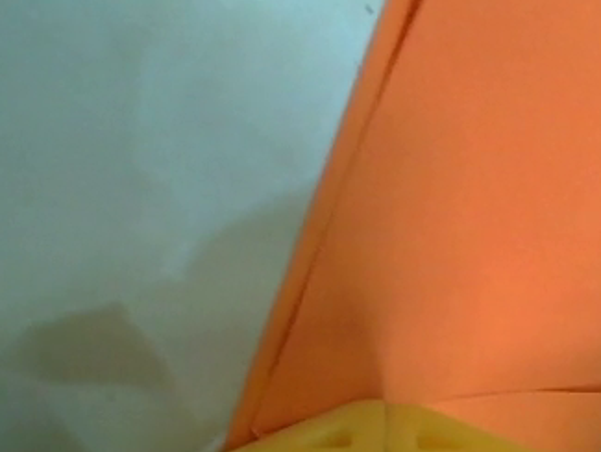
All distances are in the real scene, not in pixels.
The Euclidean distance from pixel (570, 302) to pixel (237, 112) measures 8 cm.
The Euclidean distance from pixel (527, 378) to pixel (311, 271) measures 6 cm.
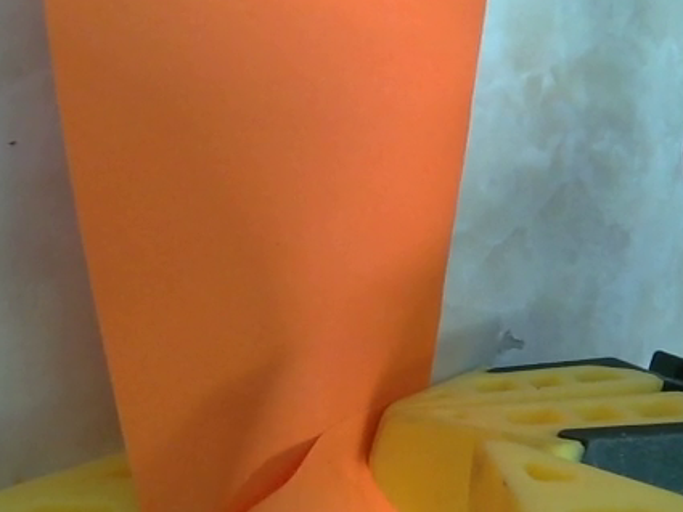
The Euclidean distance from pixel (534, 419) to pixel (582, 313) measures 10 cm.
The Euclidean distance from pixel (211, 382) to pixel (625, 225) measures 17 cm.
